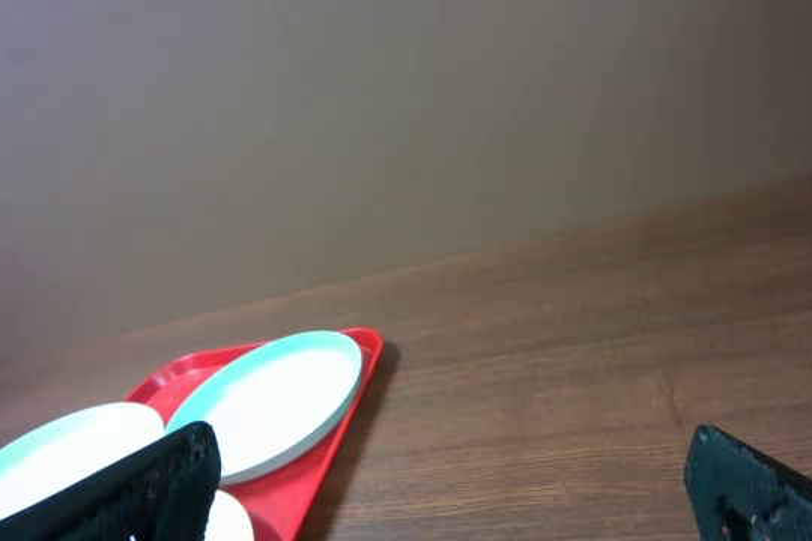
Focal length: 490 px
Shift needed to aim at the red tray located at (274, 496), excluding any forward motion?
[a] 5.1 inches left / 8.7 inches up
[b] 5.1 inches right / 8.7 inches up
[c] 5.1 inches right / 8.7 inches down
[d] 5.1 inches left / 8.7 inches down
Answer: d
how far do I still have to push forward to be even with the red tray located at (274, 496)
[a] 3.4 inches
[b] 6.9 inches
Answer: b
